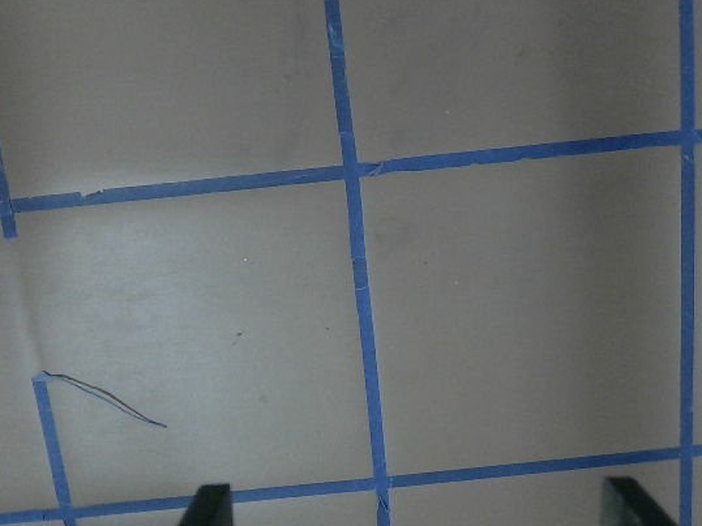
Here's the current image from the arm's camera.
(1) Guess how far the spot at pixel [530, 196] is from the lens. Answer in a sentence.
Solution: It's 430 mm away.
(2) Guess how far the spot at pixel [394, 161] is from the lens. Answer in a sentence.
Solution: It's 427 mm away.
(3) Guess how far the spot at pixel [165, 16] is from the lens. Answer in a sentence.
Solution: It's 412 mm away.
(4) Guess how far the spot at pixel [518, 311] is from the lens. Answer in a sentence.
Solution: It's 444 mm away.
